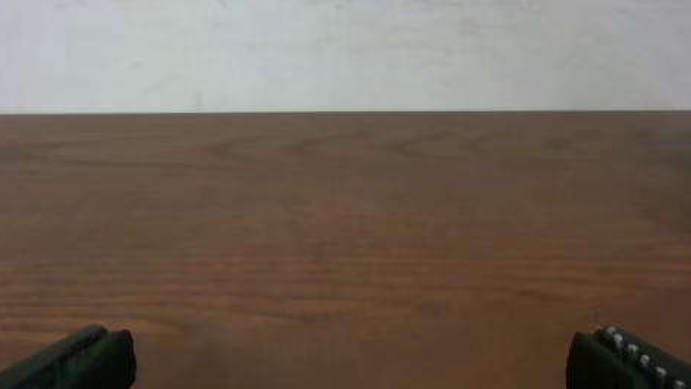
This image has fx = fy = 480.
Distance between the surface at 413,2 and the surface at 45,216 please
(Unit: centimeters) Digits only.
44.0
Looking at this photo, what's the depth of the surface at 131,42? (Unit: centimeters) Digits only.
53.7
Which has the larger depth value, the surface at 403,180 or the surface at 393,354?
surface at 403,180
Can you tell how far the surface at 247,80 is from the camera? (Unit: centimeters) Digits only.
58.1
Which is closer to where the photo was taken from, the surface at 45,216 or the surface at 413,2?
surface at 45,216
Compute the depth of the surface at 67,83 in camera coordinates. (Unit: centimeters) Digits only.
55.0
